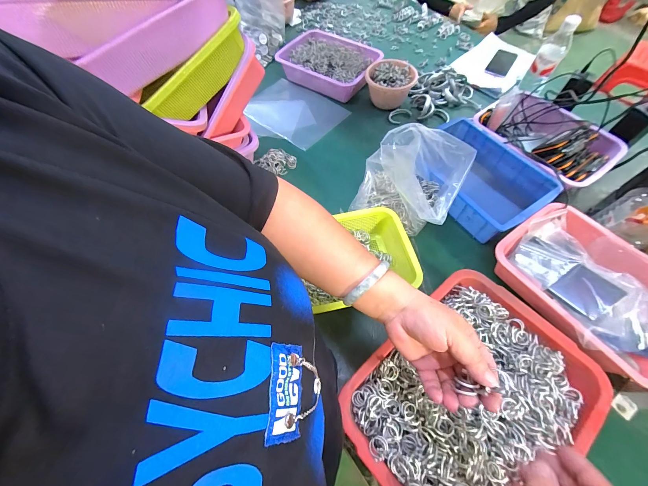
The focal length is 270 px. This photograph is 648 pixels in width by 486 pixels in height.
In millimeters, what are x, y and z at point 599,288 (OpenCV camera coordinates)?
(465, 76, 463)

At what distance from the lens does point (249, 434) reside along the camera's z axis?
0.141 meters

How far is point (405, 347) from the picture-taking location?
11.31 inches

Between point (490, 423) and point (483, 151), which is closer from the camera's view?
point (490, 423)

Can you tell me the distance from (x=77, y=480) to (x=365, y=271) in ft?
0.785

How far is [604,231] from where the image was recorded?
1.712ft

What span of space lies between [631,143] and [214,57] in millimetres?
976

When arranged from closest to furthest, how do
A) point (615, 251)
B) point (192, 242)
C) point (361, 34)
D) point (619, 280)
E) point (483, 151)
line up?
point (192, 242), point (619, 280), point (615, 251), point (483, 151), point (361, 34)

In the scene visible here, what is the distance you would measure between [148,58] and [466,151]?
570 mm

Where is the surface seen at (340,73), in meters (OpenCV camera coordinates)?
(0.051, -0.520, 0.840)

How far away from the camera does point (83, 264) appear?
0.120m

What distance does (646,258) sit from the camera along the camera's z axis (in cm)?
48.0

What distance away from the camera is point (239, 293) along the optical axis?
16.5 cm

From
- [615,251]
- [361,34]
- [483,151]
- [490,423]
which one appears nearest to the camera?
[490,423]

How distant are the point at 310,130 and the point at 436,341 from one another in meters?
0.743

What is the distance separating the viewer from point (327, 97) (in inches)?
34.92

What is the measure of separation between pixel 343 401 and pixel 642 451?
47.9 centimetres

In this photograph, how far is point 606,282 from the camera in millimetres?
460

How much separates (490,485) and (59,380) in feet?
1.520

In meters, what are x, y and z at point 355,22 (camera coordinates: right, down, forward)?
(0.125, -0.881, 1.092)

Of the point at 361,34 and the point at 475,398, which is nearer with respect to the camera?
the point at 475,398

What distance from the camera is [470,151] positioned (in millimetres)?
504

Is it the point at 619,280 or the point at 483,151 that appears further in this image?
the point at 483,151
